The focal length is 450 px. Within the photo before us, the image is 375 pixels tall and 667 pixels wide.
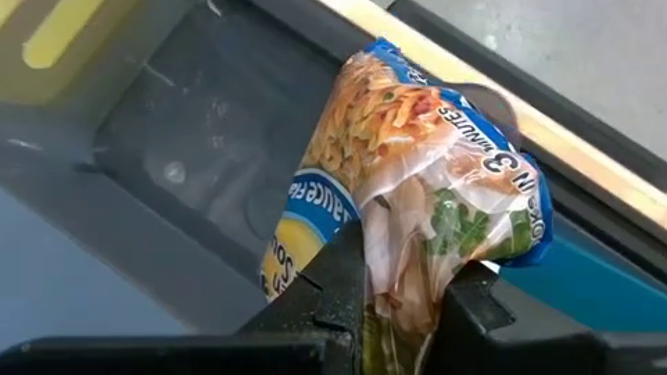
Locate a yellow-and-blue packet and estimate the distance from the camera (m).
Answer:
[416,184], 0.087 m

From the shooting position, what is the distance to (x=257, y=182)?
0.247 meters

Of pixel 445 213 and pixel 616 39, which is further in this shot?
pixel 616 39

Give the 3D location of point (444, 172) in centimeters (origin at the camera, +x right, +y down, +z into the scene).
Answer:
(2.2, -0.3, 8.7)

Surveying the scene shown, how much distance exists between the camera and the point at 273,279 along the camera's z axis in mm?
130

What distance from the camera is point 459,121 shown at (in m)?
0.097

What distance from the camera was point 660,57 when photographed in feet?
3.519

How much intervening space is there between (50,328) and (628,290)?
282 millimetres

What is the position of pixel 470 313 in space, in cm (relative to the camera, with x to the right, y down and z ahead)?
(2.0, 1.8, 6.6)

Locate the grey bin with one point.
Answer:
(175, 128)

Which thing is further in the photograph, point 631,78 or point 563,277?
point 631,78

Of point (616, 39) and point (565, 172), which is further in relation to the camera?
point (616, 39)

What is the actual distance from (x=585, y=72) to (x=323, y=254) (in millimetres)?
1211

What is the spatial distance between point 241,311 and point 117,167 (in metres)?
0.105

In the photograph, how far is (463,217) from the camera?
8.2cm

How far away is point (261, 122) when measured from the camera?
249 mm

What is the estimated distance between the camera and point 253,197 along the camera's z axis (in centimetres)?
24.7

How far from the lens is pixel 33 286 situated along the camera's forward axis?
25.2 cm

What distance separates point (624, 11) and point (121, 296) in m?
1.296
